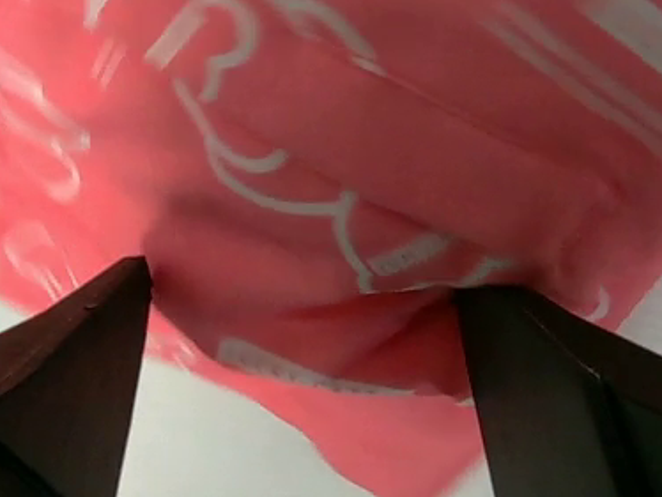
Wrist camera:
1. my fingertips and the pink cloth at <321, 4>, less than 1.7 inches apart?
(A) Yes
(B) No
B
